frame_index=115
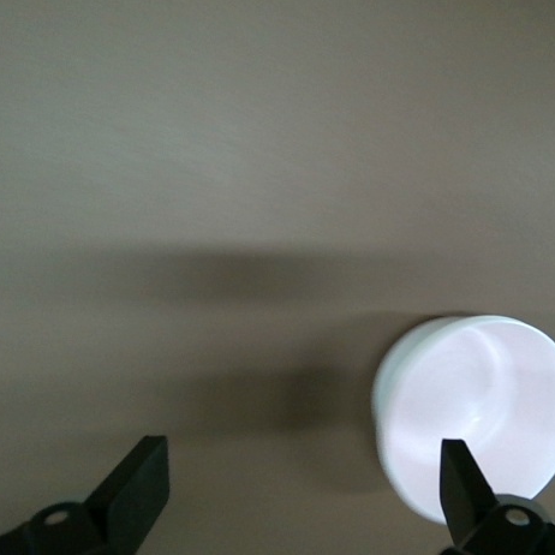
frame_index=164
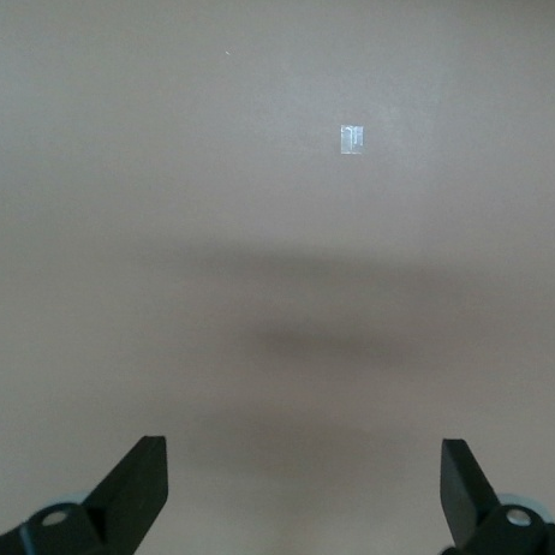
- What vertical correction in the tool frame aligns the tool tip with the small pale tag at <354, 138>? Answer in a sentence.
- Relative to where the jaws point in the wrist view, the small pale tag at <354, 138> is 0.178 m up.
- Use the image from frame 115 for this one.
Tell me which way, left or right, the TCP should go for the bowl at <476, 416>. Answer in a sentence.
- With respect to the fingers, the bowl at <476, 416> is located on the right.
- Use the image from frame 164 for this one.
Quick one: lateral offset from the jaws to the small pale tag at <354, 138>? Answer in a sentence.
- I need to move sideways to line up with the small pale tag at <354, 138>, and the move is 0.031 m to the right.
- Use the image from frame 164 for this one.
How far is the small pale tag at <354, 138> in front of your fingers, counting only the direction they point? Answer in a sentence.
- The approach depth from the fingertips to the small pale tag at <354, 138> is about 0.367 m.
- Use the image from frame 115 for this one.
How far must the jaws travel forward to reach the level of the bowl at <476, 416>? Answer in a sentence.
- Looking down the gripper's axis, the fingertips are behind the bowl at <476, 416> by 0.142 m.
